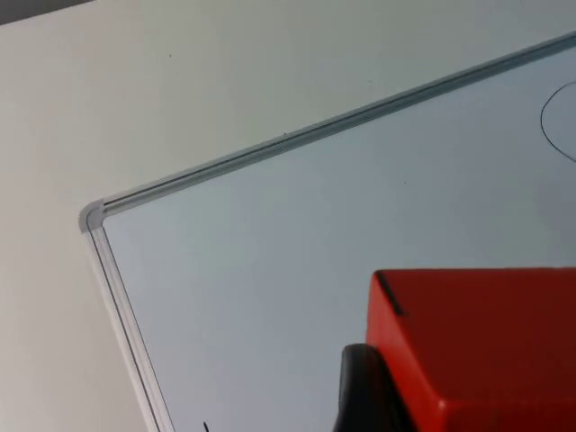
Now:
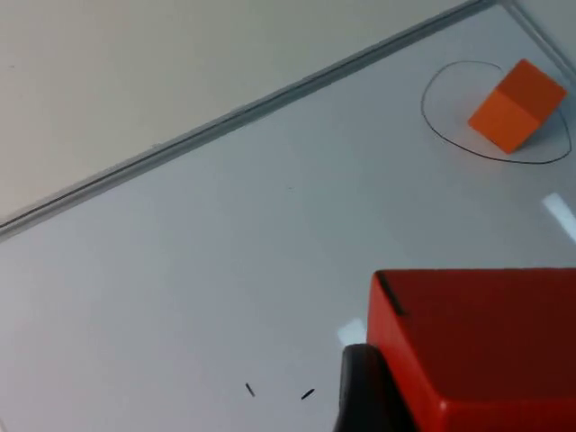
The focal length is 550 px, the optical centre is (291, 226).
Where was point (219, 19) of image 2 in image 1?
[354, 26]
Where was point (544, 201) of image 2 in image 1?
out of view
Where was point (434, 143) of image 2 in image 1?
[549, 154]
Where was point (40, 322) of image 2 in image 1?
[178, 267]
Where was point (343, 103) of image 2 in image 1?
[462, 109]
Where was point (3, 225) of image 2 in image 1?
[156, 184]
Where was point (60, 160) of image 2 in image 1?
[207, 136]
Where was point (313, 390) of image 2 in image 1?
hidden
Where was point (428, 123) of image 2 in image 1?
[545, 135]
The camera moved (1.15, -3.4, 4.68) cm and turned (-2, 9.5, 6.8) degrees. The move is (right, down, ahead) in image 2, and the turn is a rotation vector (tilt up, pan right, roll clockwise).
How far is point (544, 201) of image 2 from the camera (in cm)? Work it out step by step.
In image 1: out of view, so can't triangulate
Depth by eye: about 49.8 cm
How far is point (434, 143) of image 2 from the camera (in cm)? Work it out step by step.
In image 1: (549, 154)
Lens distortion: small
With the camera's turn undone = (549, 154) rotated by (2, -9.5, -6.8) degrees = (436, 116)
Shift in y = 116 - 143 = -27 px
Pixels from centre = 116 - 226 = -110 px
Depth = (focal length * move down - pixels from centre * move ahead) / shift = (550 * (-3.4) - (-110) * 4.68) / (-27) = (-1870 - (-514.8)) / (-27) = -1355.2 / (-27) = 50.2 cm
